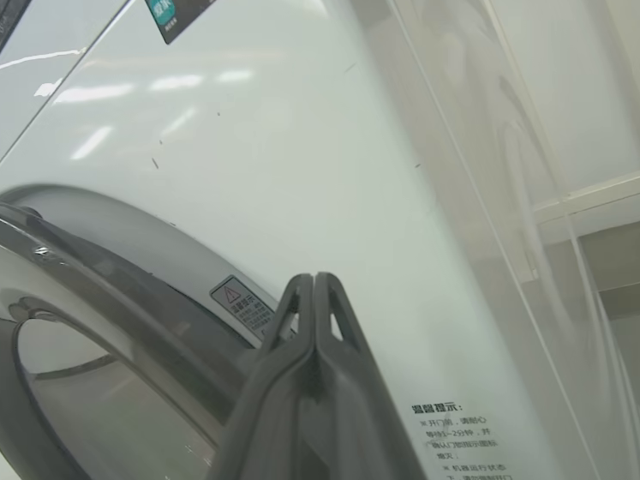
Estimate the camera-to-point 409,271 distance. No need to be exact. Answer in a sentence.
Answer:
The z-distance from the camera to point 409,271 is 14 cm.
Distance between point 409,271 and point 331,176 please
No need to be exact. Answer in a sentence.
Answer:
Point 409,271 and point 331,176 sit about 4 cm from each other.
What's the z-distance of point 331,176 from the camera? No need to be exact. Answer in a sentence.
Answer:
Seen from the camera, point 331,176 lies at a depth of 14 cm.
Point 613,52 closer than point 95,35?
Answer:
No.
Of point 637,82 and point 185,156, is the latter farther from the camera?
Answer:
No.
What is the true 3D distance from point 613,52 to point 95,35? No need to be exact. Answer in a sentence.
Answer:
The 3D distance between point 613,52 and point 95,35 comes to 78 cm.
